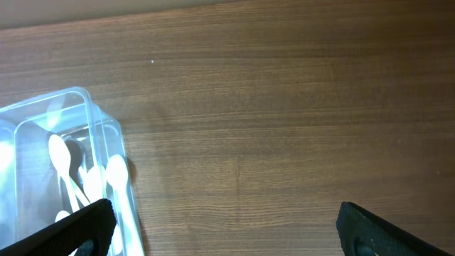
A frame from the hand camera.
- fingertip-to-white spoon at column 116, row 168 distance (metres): 0.297
